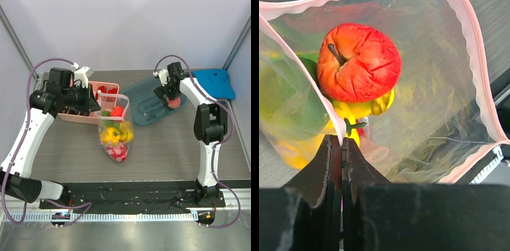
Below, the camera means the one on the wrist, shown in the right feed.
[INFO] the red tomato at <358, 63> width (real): 6.5 cm.
